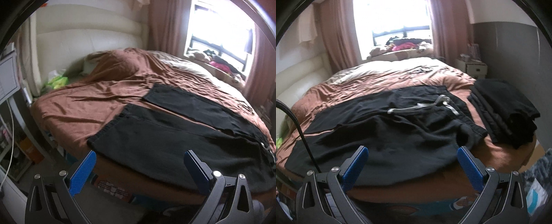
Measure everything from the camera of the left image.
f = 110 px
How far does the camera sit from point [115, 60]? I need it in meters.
0.557 m
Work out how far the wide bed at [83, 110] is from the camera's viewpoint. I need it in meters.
0.341 m
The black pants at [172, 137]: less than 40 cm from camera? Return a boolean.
true
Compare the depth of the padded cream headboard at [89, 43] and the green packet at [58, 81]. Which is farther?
the padded cream headboard
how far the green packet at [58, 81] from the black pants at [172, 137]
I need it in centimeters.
61.8 cm
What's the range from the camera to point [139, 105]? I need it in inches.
15.4 in
